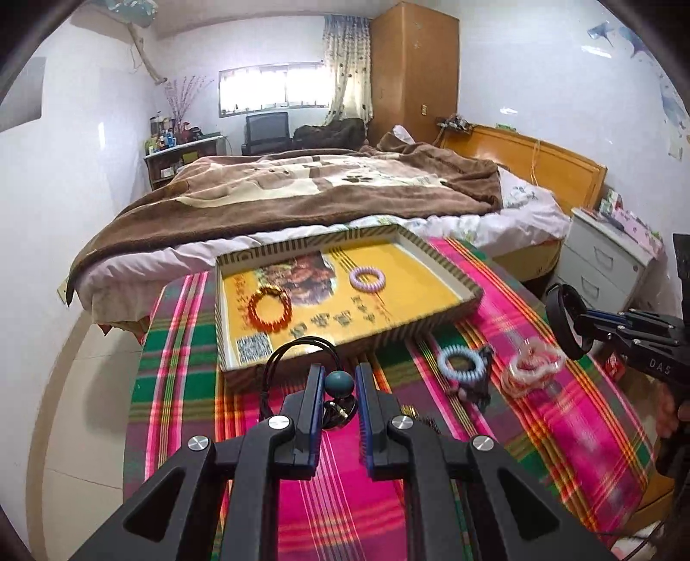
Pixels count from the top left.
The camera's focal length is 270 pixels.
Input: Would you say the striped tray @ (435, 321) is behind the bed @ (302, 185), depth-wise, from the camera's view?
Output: no
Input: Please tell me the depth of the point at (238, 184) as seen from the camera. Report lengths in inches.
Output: 33.9 inches
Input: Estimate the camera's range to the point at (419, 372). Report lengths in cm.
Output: 26.2 centimetres
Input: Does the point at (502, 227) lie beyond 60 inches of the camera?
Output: no
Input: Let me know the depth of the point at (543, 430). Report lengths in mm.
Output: 191 millimetres
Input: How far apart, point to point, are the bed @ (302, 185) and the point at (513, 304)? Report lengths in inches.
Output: 33.8 inches
